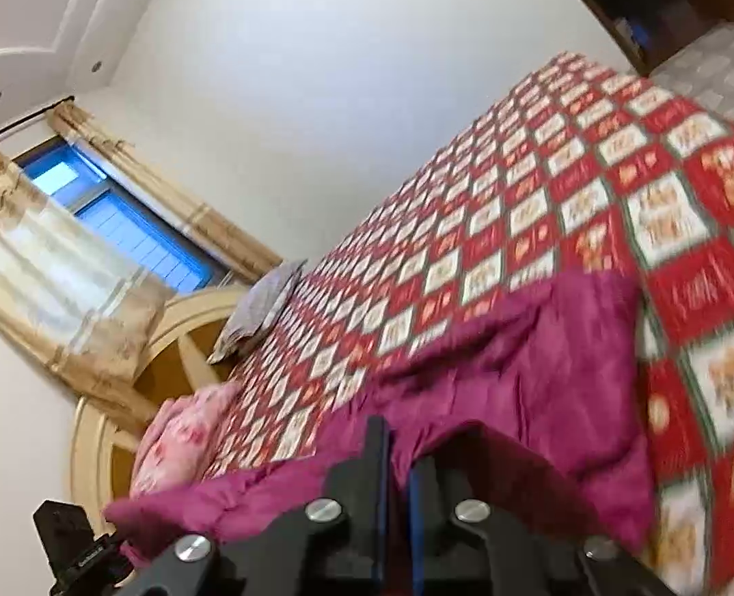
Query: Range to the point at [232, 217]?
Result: 8.2 feet
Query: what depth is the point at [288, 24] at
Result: 6.7 feet
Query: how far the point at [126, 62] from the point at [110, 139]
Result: 2.2 feet
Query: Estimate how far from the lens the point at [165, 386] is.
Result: 5.6 feet
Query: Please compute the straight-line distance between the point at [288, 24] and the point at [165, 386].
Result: 6.8 feet
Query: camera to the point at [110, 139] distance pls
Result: 7.0 feet
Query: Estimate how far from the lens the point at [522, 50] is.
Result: 6.4 feet
